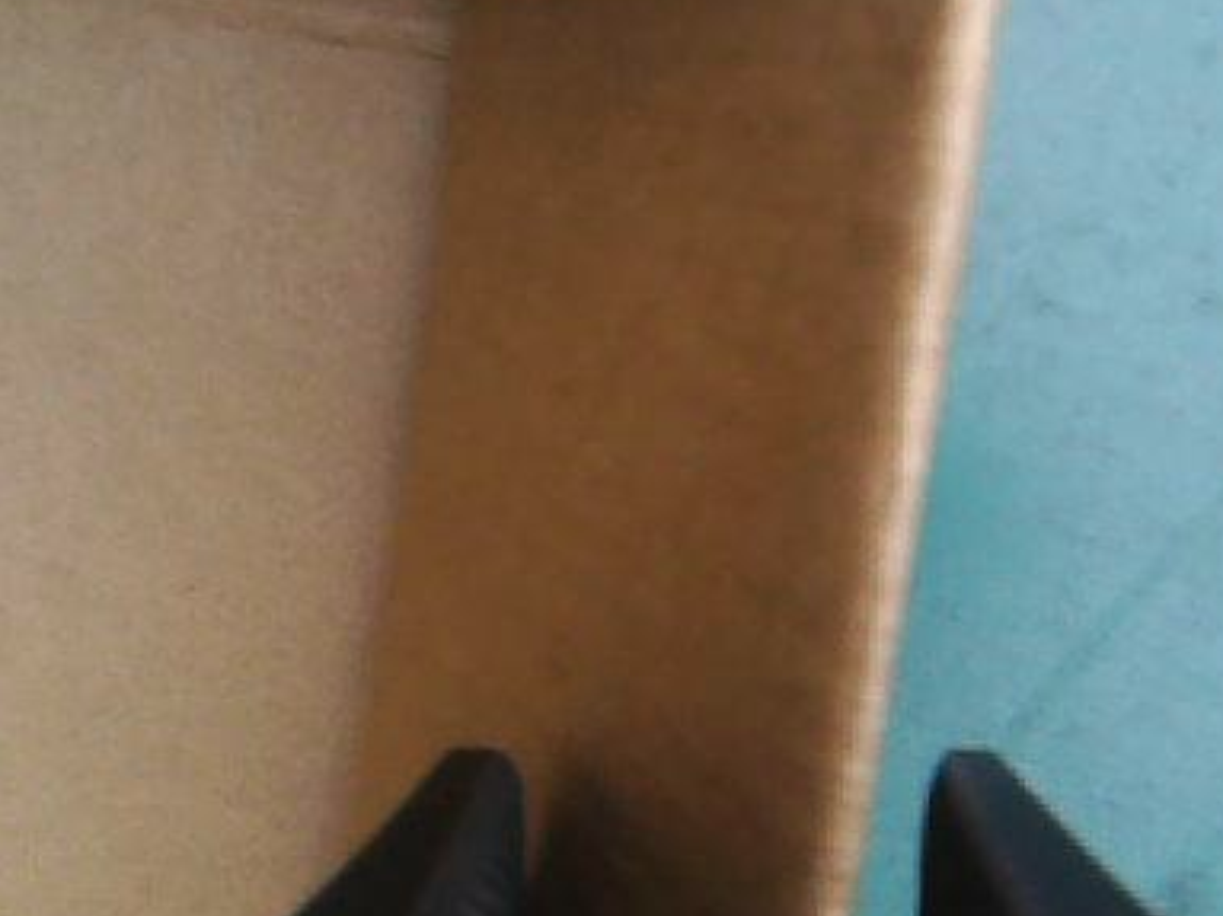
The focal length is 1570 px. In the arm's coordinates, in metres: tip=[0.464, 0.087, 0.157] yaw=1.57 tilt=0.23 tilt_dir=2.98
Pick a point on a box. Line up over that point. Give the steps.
Box: at (327, 237)
Spot straight below the gripper: (720, 864)
Error right in the picture: about -0.044 m
Error up in the picture: about 0.048 m
Picture right, in the arm's axes = (cos(yaw), sin(yaw)) = (cos(1.57), sin(1.57)) = (0.001, 1.000)
Picture up, in the arm's axes = (-sin(yaw), cos(yaw)) = (-1.000, 0.001)
Move = error right * picture right + error up * picture up = -0.044 * (0.001, 1.000) + 0.048 * (-1.000, 0.001) = (-0.048, -0.044) m
Goal = tip + move = (0.464, 0.087) + (-0.048, -0.044) = (0.416, 0.043) m
Distance to move = sqrt((-0.048)^2 + (-0.044)^2) = 0.065 m
Lined up before moving (within 0.02 m)? 0.065 >= 0.02, so no
